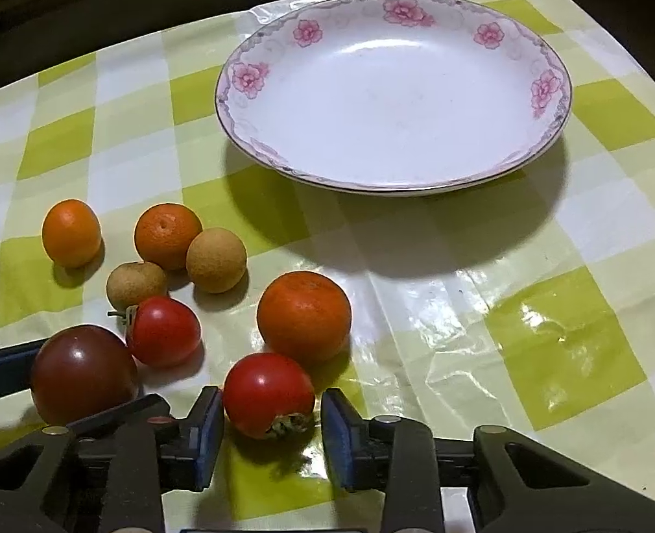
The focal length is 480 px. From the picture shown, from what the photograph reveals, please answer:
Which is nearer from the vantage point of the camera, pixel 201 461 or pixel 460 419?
pixel 201 461

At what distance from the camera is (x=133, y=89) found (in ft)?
0.970

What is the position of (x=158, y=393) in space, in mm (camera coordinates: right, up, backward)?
(-65, -49, -173)

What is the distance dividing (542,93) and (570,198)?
5.6 cm

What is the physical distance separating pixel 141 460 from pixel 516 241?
6.77 inches

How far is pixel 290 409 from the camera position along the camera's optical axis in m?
0.135

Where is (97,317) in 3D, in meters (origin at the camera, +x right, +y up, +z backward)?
(-0.102, -0.023, -0.196)

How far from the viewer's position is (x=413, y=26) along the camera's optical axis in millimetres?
275

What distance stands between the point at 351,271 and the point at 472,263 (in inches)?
1.99

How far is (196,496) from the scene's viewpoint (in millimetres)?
149

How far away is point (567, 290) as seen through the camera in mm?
180

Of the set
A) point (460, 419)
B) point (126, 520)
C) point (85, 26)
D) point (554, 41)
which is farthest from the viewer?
point (85, 26)

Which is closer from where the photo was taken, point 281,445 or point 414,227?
point 281,445

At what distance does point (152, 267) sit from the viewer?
189 mm

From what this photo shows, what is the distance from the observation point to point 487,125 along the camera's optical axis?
0.748ft

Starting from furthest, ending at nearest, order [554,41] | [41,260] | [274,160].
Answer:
1. [554,41]
2. [41,260]
3. [274,160]

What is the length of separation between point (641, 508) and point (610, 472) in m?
0.104

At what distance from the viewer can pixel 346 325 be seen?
0.166 m

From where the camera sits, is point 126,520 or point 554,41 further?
point 554,41

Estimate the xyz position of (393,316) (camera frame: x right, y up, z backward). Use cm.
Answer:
(2.6, -1.9, -18.3)

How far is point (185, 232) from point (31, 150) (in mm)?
173

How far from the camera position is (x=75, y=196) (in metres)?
0.243

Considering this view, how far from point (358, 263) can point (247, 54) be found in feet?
0.466
